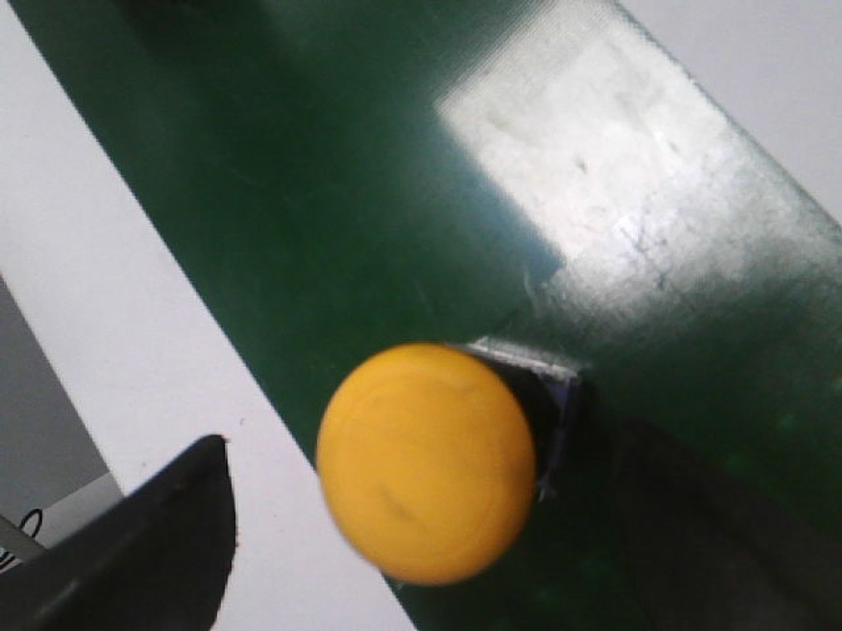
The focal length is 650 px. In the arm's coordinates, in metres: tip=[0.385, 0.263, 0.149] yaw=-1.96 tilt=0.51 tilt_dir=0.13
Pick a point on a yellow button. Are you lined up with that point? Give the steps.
Yellow button: at (425, 452)
Spot straight below the gripper: (433, 478)
Error right in the picture ≈ 0.003 m
Error up in the picture ≈ 0.007 m
Picture right, in the arm's axes = (cos(yaw), sin(yaw)) = (cos(-1.96), sin(-1.96)) = (-0.379, -0.925)
Picture up, in the arm's axes = (-sin(yaw), cos(yaw)) = (0.925, -0.379)
Move = error right × picture right + error up × picture up = 0.003 × (-0.379, -0.925) + 0.007 × (0.925, -0.379) = (0.005, -0.005) m
New position = tip + move = (0.385, 0.263) + (0.005, -0.005) = (0.390, 0.258) m
Length of the move = √(0.005² + (-0.005)²) = 0.007 m
Lined up (within 0.02 m)? 0.007 < 0.02, so yes
